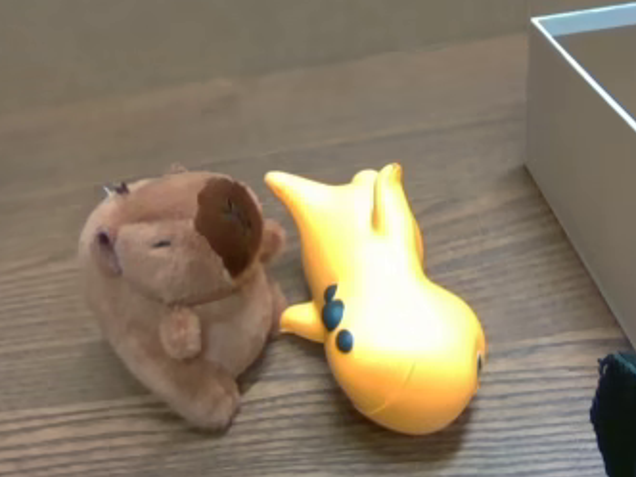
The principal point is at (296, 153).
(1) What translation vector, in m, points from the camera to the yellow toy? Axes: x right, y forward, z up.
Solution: (0.037, 0.238, -0.065)
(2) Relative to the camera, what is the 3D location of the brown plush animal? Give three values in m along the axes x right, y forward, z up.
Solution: (-0.045, 0.245, -0.036)
